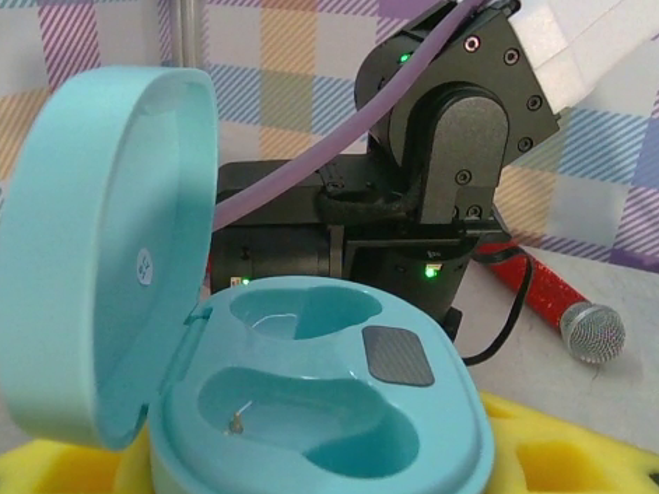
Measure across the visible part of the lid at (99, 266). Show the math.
Actual size ~ 3.9 cm
Edges: (70, 442), (132, 68)
Size in pixels = sqrt((132 - 70)**2 + (442 - 68)**2) = 379 px
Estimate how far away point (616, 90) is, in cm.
66.0
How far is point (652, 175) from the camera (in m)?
0.678
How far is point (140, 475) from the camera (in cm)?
6.2
